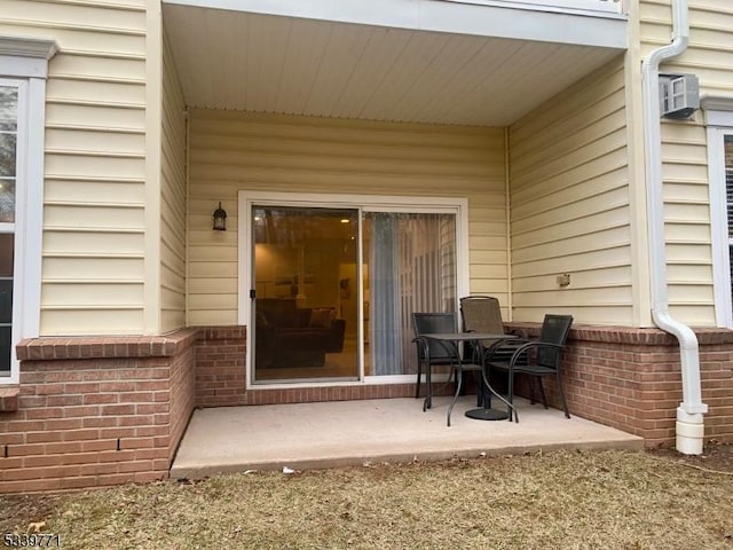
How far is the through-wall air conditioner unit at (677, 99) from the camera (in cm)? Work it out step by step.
Edges: (679, 74), (679, 119)
Real span: about 31.6 cm
Span in pixels = 119 - 74 = 45 px
Focal length: about 520 px
Depth = focal length * real span / span in pixels = 520 * 31.6 / 45 = 365.2 cm
